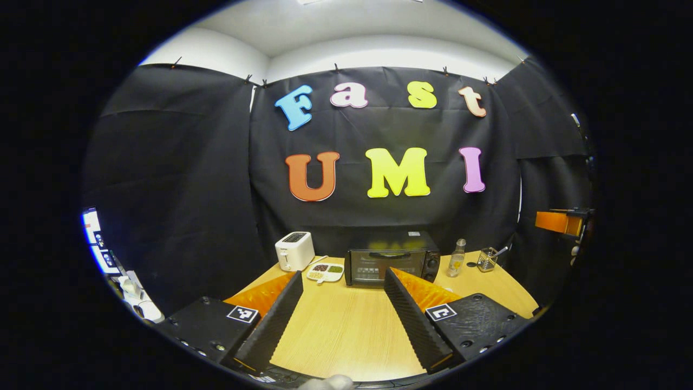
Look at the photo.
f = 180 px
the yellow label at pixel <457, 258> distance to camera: 50.9 cm
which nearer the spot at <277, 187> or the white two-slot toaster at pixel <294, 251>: the white two-slot toaster at pixel <294, 251>
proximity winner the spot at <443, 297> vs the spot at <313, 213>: the spot at <443, 297>
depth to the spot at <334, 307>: 44.5 cm
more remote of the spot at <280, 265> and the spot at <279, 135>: the spot at <279, 135>
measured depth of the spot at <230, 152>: 72.4 cm
